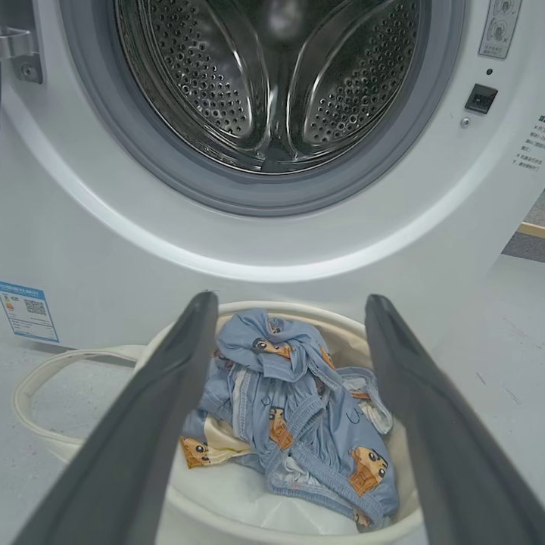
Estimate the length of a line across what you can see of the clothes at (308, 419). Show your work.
True size ≈ 13.8 cm
Endpoints: (281, 493), (330, 360)
Size in pixels = √((330 - 281)² + (493 - 360)²) = 142 px
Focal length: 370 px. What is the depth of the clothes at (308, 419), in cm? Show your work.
Depth = focal length × true size / size in pixels = 370 × 13.8 / 142 = 36.0 cm
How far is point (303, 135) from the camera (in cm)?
69.3
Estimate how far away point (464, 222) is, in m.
0.387
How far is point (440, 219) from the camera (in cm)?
38.8
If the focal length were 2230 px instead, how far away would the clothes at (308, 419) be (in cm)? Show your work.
Depth = focal length × true size / size in pixels = 2230 × 13.8 / 142 = 216.7 cm
